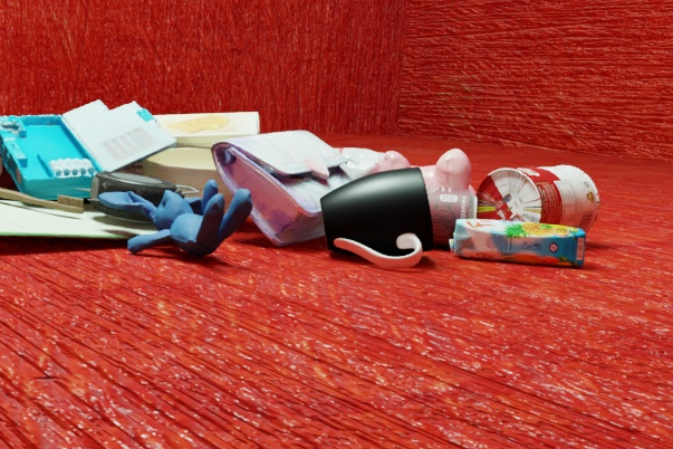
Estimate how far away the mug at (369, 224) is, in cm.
98.4
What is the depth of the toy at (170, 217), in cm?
97.0
